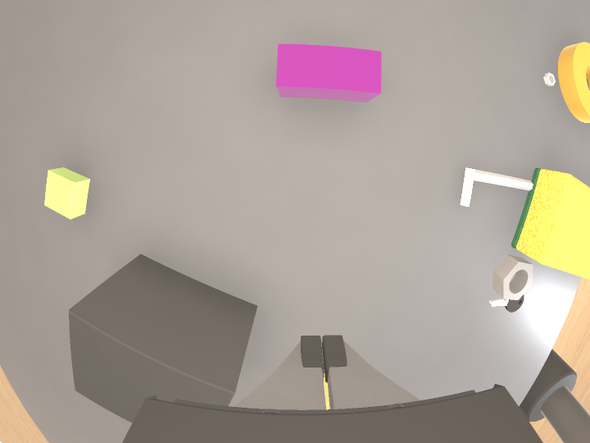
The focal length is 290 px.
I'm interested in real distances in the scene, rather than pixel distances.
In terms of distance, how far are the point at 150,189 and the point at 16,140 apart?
165 millimetres

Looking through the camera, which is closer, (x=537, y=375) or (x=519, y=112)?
(x=519, y=112)

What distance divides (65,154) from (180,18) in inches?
5.43

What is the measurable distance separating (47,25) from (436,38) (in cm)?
31.7

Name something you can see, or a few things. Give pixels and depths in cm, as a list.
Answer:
- block [328,72]: 13.6 cm
- sponge [556,222]: 14.5 cm
- nut [518,280]: 19.2 cm
- box [157,340]: 13.2 cm
- hex key [491,180]: 17.3 cm

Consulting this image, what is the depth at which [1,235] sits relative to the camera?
7.92 inches

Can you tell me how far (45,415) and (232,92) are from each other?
565 millimetres

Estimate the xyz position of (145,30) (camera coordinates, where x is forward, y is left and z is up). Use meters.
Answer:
(0.157, 0.105, 0.134)

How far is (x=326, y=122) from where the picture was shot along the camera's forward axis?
17.4cm

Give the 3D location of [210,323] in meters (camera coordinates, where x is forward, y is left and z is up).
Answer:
(0.165, 0.051, -0.062)

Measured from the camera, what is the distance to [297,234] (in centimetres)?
19.2

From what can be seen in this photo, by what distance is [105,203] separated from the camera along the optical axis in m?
0.190

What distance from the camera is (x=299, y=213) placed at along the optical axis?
189mm

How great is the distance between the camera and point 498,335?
21.4 cm

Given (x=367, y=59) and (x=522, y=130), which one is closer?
(x=367, y=59)

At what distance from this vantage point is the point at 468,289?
0.660ft

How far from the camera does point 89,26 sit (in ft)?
0.505
